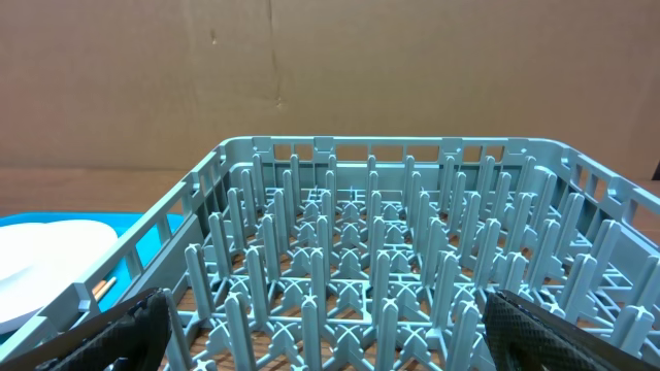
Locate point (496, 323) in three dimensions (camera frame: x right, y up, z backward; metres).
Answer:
(0.046, -0.037, -0.089)

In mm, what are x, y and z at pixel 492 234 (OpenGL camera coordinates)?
(159, -48, -320)

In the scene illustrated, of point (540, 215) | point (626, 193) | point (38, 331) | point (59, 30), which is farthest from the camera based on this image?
point (59, 30)

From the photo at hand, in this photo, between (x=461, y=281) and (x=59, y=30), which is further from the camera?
(x=59, y=30)

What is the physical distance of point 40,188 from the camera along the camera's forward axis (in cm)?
60.5

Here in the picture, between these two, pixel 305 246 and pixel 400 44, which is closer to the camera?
pixel 305 246

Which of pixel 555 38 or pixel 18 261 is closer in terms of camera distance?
pixel 18 261

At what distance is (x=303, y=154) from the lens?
52.6 centimetres

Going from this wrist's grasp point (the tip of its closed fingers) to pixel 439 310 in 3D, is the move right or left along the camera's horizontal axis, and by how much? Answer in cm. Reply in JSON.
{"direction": "right", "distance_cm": 9.7}

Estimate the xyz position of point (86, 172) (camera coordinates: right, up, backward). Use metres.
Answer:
(-0.485, 0.023, -0.668)

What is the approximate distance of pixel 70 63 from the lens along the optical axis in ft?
1.961

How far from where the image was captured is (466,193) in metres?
0.492

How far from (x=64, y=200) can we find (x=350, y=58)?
0.538 meters

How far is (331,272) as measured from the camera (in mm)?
382

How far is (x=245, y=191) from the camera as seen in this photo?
18.70 inches

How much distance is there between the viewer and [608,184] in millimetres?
352

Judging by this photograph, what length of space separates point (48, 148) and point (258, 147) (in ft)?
1.611

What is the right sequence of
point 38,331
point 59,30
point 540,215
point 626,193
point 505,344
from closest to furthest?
point 505,344 < point 38,331 < point 626,193 < point 540,215 < point 59,30

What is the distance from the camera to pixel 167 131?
635 mm

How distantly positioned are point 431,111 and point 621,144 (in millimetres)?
338

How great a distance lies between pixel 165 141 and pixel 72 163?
0.729ft

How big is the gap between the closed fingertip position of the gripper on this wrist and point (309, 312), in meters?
0.142

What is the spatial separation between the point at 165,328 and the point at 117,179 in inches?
25.54

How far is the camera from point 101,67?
23.44 inches

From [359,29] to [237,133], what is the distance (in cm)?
28.1

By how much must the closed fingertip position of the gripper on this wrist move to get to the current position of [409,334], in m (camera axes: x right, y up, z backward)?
(0.067, -0.087, -0.174)

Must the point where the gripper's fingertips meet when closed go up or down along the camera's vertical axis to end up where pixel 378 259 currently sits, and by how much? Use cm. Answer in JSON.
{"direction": "down", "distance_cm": 2.7}
